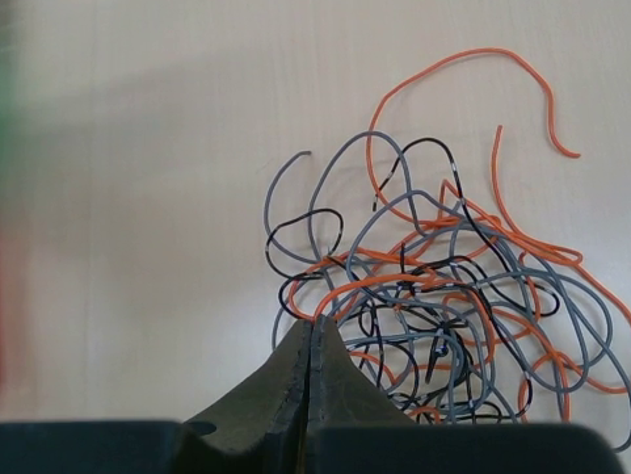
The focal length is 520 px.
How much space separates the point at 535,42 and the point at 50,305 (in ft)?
0.939

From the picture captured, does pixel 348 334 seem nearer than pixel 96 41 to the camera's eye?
Yes

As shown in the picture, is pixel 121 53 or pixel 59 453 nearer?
pixel 59 453

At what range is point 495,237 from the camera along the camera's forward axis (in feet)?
0.761

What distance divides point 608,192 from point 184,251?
8.06 inches

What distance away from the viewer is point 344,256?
249 mm

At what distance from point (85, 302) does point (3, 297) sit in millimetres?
56

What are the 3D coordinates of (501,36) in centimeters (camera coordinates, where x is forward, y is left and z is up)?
(25.4, -9.1, 9.8)

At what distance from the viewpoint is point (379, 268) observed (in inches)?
9.55

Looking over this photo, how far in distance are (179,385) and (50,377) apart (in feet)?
0.253

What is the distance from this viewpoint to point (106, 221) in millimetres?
290

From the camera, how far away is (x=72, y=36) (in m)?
0.328

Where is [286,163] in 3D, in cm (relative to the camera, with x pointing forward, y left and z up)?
(26.9, 1.5, 3.7)

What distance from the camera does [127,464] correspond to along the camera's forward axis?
0.032m

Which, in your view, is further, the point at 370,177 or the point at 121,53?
the point at 121,53

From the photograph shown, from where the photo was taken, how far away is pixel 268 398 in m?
0.088

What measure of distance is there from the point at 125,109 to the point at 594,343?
0.272 m

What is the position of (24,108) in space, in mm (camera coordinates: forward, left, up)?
(325, 178, 78)

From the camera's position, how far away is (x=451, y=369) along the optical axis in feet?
0.729

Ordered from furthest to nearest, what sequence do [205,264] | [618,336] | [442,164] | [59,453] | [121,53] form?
[121,53] → [205,264] → [442,164] → [618,336] → [59,453]

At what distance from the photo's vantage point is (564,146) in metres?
0.233

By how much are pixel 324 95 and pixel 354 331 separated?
0.401ft

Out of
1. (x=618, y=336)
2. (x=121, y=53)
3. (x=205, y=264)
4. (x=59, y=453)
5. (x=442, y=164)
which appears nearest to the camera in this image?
(x=59, y=453)
